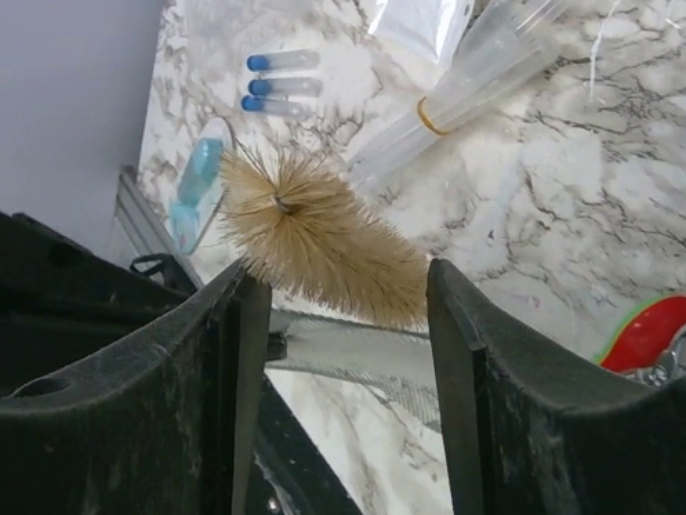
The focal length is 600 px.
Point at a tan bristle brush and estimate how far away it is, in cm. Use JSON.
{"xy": [326, 251], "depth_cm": 15.9}
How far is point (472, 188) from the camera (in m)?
0.30
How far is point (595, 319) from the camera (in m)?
0.25
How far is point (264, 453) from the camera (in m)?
0.48
